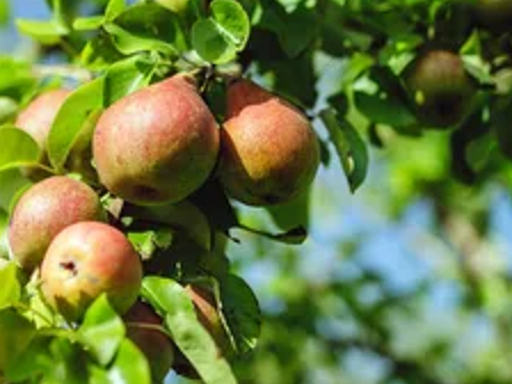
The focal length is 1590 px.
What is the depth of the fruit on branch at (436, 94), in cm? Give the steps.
Endpoints: (440, 49), (440, 129)
True span ≈ 4.3 cm
Span in the image = 129 - 49 = 80 px
Distance from the camera = focal length × true span / span in the image = 1590 × 4.3 / 80 = 85.5 cm
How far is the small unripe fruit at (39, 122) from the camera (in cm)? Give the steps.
Endpoints: (68, 89), (40, 149)
True span ≈ 3.3 cm
Span in the image = √((68 - 40)² + (149 - 89)²) = 66 px
Distance from the camera = focal length × true span / span in the image = 1590 × 3.3 / 66 = 79.5 cm
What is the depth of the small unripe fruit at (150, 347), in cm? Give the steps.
Endpoints: (132, 308), (171, 370)
True span ≈ 3.1 cm
Span in the image = √((171 - 132)² + (370 - 308)²) = 73 px
Distance from the camera = focal length × true span / span in the image = 1590 × 3.1 / 73 = 67.5 cm
